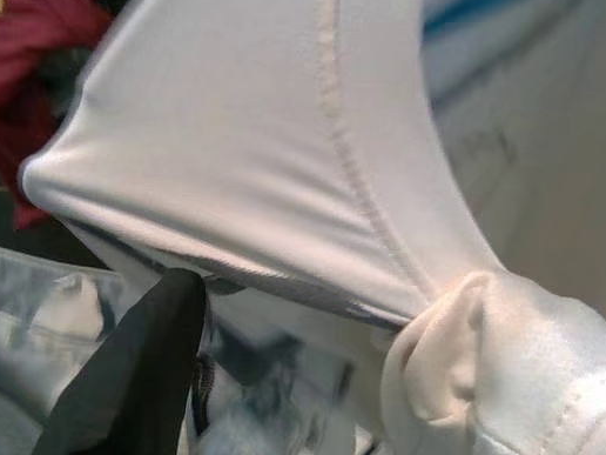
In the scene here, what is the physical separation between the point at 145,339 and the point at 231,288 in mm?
47

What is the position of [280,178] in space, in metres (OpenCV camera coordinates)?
(-0.005, -0.011, 0.104)

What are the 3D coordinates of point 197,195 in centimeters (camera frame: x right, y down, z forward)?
(-2.5, -0.7, 11.1)

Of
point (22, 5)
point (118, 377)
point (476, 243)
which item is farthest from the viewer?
point (22, 5)

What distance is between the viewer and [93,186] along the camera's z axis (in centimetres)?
12.1

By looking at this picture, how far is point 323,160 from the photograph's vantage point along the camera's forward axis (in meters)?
0.101

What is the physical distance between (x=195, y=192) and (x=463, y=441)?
76 mm

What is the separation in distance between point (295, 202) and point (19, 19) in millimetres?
1085

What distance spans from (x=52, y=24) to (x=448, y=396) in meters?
1.083

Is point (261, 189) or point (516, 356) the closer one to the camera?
point (516, 356)

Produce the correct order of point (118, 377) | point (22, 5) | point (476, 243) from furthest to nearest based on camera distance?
point (22, 5) → point (476, 243) → point (118, 377)

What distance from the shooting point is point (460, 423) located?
0.084 meters

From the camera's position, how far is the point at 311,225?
101 millimetres

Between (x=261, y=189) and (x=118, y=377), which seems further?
(x=261, y=189)

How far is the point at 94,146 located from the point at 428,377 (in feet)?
0.324

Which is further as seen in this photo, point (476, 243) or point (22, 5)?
point (22, 5)

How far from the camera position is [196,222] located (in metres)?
0.110

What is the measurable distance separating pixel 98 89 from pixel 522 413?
0.396ft

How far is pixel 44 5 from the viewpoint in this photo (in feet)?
3.079

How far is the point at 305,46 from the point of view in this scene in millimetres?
101

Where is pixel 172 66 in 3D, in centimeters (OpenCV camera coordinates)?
(-3.2, -3.9, 11.6)

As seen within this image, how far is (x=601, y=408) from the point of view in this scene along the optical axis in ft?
0.227

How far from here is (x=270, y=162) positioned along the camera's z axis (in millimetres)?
105
